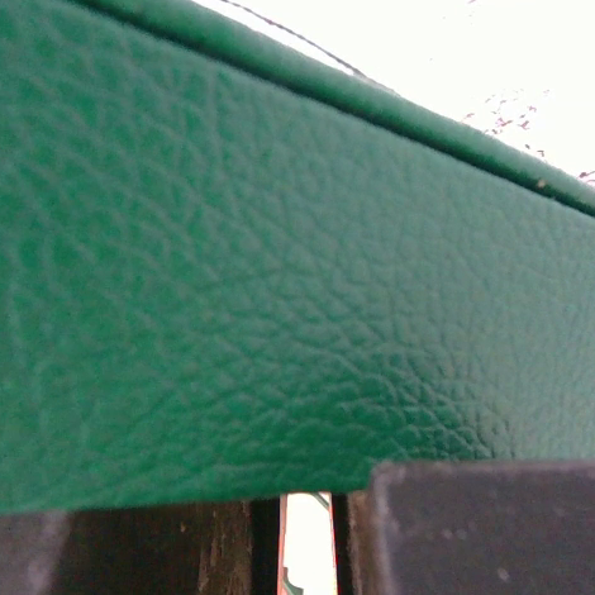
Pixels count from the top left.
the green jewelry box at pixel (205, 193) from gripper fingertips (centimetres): 11.0
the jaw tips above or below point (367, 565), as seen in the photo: above
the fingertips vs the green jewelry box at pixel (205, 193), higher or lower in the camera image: lower
